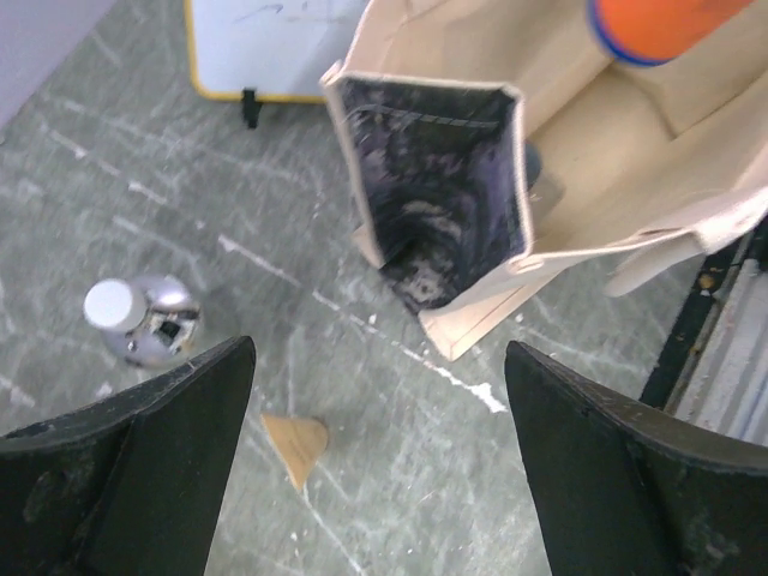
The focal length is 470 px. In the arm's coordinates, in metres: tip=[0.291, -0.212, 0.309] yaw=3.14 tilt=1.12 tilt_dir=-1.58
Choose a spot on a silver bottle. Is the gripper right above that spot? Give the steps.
Silver bottle: pixel (148, 317)
Where the gripper would land: (384, 390)
Error right in the image ≈ -0.160 m
Error up in the image ≈ 0.042 m
Image right, in the arm's axes = (cos(yaw), sin(yaw)) = (cos(3.14), sin(3.14)) = (-1.000, 0.002)
Image up, in the arm's axes = (-sin(yaw), cos(yaw)) = (-0.002, -1.000)
Move = error right · image right + error up · image up = -0.160 · (-1.000, 0.002) + 0.042 · (-0.002, -1.000) = (0.160, -0.042) m
Target = tip + move = (0.291, -0.212) + (0.160, -0.042) = (0.451, -0.254) m
Distance to move = √(0.160² + (-0.042)²) = 0.165 m
Lined up (within 0.02 m)? 0.165 ≥ 0.02, so no
